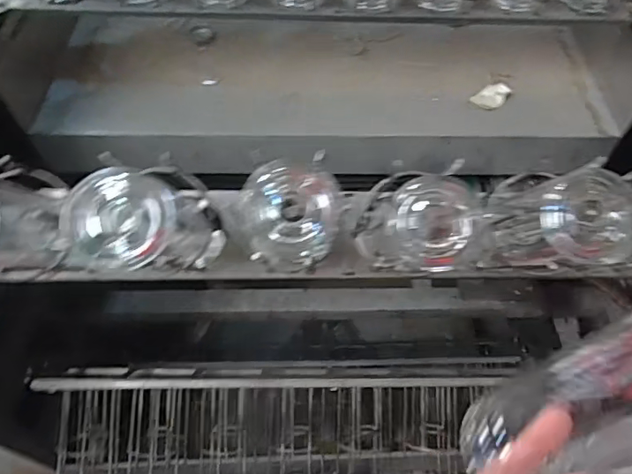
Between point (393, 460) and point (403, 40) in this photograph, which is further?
point (403, 40)

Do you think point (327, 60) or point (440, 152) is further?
point (327, 60)

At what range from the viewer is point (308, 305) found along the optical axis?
3.541ft

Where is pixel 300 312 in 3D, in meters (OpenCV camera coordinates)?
(-0.028, 0.153, 1.077)

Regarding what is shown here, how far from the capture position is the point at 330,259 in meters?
0.559

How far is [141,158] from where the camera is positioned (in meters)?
0.870

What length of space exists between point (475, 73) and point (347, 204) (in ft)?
1.777

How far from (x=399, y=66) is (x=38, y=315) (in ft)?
2.921

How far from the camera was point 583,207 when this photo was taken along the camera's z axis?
0.377 m

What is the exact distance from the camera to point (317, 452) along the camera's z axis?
34.74 inches

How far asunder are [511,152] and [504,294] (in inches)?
15.23

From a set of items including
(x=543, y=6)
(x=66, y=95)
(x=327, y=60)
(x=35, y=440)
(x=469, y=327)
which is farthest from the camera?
(x=469, y=327)

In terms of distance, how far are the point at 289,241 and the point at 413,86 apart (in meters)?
0.496

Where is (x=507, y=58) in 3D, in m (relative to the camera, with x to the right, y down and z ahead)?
(0.378, -0.351, 0.970)

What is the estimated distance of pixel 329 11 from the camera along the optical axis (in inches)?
29.13

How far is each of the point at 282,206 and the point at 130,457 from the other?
0.572 m

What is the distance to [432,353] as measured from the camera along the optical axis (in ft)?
5.037

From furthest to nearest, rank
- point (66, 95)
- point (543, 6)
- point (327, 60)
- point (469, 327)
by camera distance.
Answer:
point (469, 327) → point (327, 60) → point (66, 95) → point (543, 6)

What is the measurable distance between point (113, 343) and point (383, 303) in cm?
62.3

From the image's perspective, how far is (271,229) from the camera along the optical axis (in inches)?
21.92

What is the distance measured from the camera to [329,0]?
768mm

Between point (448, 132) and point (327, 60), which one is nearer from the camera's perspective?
point (448, 132)

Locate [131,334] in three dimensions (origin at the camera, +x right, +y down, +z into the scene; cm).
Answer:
(-42.4, 22.3, 123.6)
